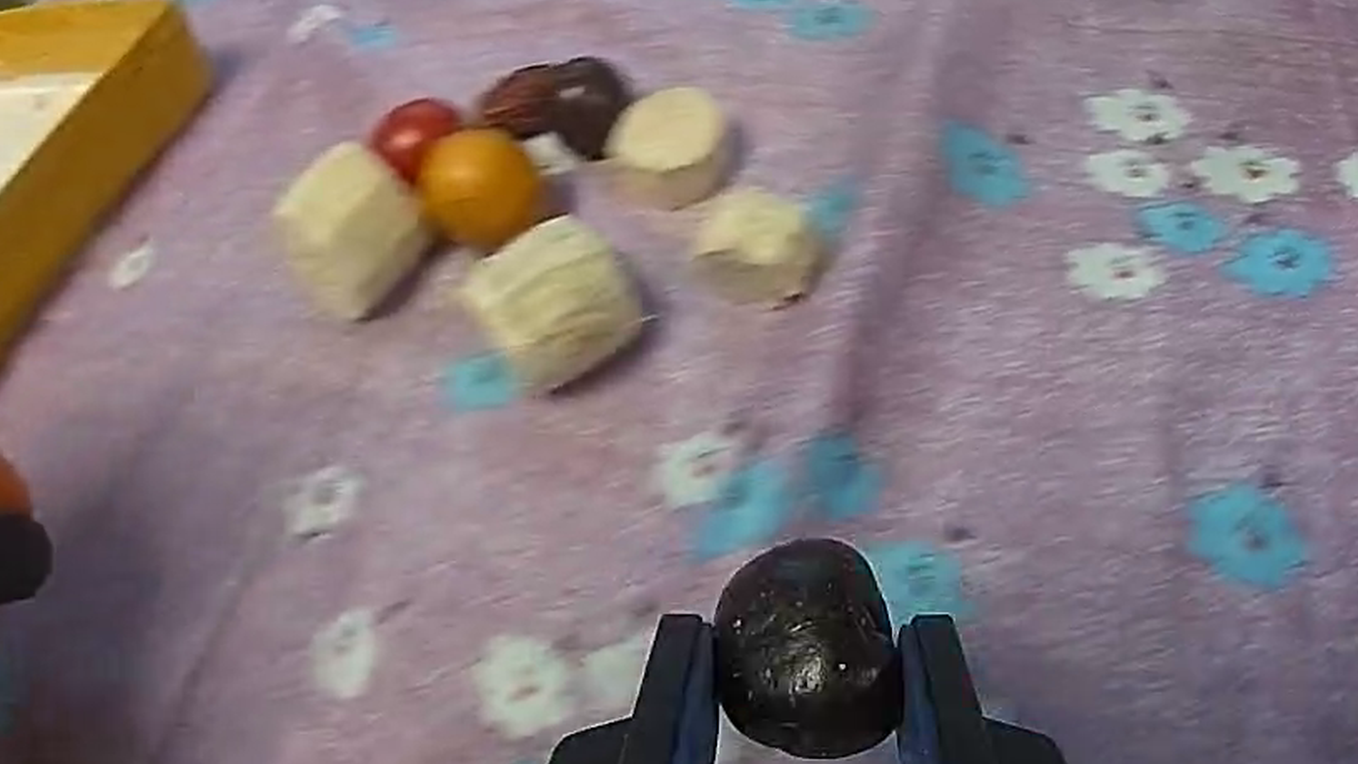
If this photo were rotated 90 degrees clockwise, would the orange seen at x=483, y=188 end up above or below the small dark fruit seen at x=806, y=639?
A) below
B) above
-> B)
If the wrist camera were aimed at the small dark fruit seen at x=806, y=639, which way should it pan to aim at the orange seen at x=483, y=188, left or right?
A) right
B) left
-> B)
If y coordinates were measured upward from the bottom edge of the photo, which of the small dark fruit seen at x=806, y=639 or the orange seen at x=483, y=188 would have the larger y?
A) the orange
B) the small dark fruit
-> A)
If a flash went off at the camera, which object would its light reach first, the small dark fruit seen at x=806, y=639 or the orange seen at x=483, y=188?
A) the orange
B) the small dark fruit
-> B)
